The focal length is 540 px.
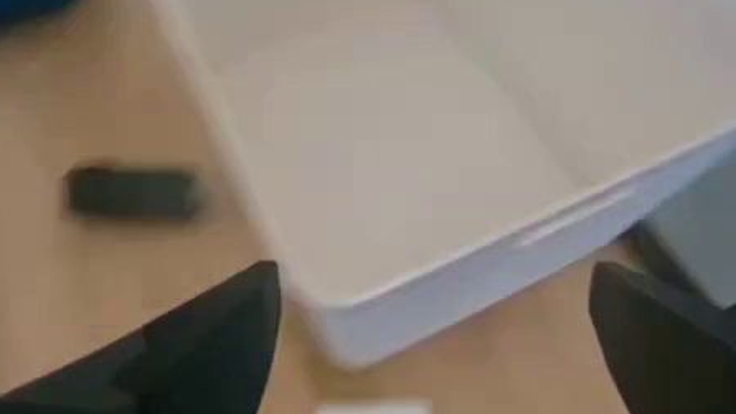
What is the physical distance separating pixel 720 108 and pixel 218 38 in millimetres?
434

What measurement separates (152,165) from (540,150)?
353 mm

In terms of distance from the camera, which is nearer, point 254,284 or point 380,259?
point 254,284

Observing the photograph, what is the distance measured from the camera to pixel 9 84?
51.2cm

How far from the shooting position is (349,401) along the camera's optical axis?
0.389 m

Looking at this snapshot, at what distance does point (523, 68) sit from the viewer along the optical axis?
1.585ft

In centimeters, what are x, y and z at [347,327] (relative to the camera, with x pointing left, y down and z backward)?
(0.9, 5.3, -23.8)

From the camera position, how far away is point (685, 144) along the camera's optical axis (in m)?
0.237

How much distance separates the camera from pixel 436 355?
408 millimetres

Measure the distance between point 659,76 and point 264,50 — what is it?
1.176ft

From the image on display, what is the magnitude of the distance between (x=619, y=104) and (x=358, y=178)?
220 mm

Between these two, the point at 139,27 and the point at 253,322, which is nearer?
the point at 253,322

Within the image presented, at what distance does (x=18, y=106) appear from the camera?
502mm

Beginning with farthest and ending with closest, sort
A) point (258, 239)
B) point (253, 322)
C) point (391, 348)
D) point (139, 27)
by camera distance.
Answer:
point (139, 27), point (258, 239), point (391, 348), point (253, 322)

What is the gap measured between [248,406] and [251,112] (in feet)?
1.426

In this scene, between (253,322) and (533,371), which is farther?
(533,371)

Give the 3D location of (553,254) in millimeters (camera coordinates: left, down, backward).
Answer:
(-119, 31, -339)

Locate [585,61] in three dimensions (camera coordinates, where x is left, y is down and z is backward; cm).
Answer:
(-17.2, -11.5, -41.4)

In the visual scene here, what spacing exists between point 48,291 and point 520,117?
43.2cm

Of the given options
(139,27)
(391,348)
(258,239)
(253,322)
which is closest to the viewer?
(253,322)

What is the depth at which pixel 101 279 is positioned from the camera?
1.397 feet

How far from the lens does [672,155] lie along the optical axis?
0.235 metres

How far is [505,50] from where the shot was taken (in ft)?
1.623
